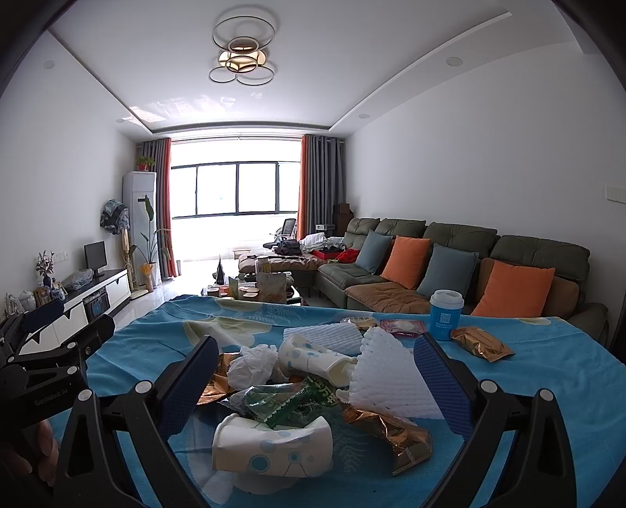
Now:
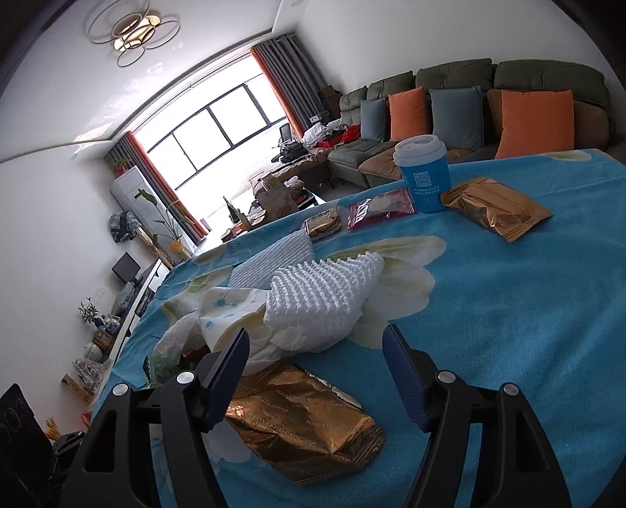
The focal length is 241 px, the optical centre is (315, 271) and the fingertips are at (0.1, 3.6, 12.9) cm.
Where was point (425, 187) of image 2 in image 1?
[444, 323]
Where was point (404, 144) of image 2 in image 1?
[441, 292]
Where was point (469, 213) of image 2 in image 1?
[466, 345]
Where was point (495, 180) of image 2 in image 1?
[483, 329]
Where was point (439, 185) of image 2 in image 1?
[452, 324]
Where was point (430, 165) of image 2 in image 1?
[453, 311]
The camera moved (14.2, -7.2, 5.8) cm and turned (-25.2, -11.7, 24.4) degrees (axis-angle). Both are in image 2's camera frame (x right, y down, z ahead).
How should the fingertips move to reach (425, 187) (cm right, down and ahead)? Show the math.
In image 1: (444, 323)
Lens distortion: too large to triangulate
Estimated depth: about 21.5 cm
Right of the camera: about 11.1 cm
Down from the camera: about -8.5 cm
Offset = (right, down, depth) - fingertips = (11.1, -8.5, 21.5) - (0.1, 3.6, 12.9) = (11.0, -12.1, 8.6) cm
Would the fingertips close on that exact spot? no
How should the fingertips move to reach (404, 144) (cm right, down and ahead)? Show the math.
In image 1: (441, 292)
Lens distortion: too large to triangulate
Estimated depth: about 21.3 cm
Right of the camera: about 9.3 cm
Down from the camera: about -13.2 cm
Offset = (right, down, depth) - fingertips = (9.3, -13.2, 21.3) - (0.1, 3.6, 12.9) = (9.2, -16.8, 8.4) cm
Would the fingertips close on that exact spot? no
